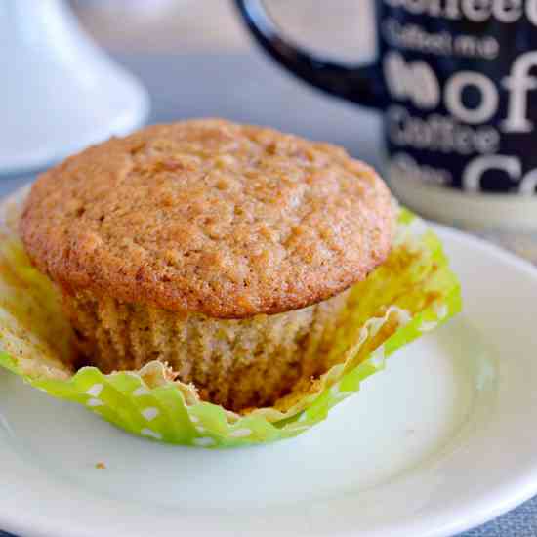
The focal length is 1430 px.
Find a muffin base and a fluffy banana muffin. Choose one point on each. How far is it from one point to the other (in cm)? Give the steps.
Muffin base: pixel (208, 346), depth ≈ 29.1 cm
Fluffy banana muffin: pixel (210, 251), depth ≈ 28.3 cm
Difference across the image ≈ 1.9 cm
Depth difference = 29.1 − 28.3 = 0.8 cm
Total distance = √(difference across the image² + depth difference²) = √(1.9² + 0.8²) = 2.1 cm
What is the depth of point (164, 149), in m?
0.316
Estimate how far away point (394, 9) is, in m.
0.376
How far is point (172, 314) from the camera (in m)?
0.287
